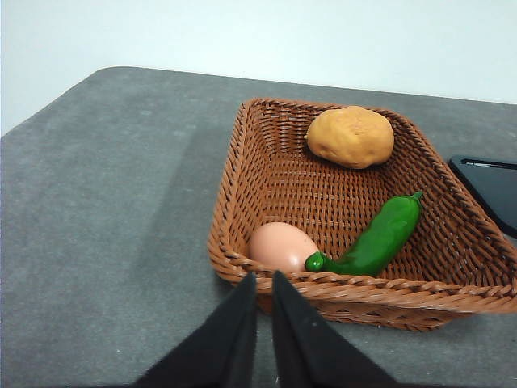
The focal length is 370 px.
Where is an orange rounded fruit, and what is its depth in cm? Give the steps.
Position in the image: (350, 136)
Edge pixels: (312, 121), (391, 151)
Size in pixels = sqrt((391 - 312)^2 + (151 - 121)^2) = 85 px
Physical size ≈ 9.1 cm
Depth = focal length * physical size / size in pixels = 370 * 9.1 / 85 = 39.6 cm
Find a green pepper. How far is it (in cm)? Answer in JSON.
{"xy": [376, 238], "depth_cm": 27.8}
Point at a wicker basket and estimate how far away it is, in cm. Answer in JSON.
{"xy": [233, 178], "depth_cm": 28.2}
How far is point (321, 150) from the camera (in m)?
0.397
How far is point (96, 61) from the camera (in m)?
0.693
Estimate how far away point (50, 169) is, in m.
0.378
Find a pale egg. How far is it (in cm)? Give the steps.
Position in the image: (281, 245)
Edge pixels: (254, 232), (305, 260)
Size in pixels = sqrt((305 - 254)^2 + (260 - 232)^2) = 58 px
Physical size ≈ 4.2 cm
Depth = focal length * physical size / size in pixels = 370 * 4.2 / 58 = 26.8 cm
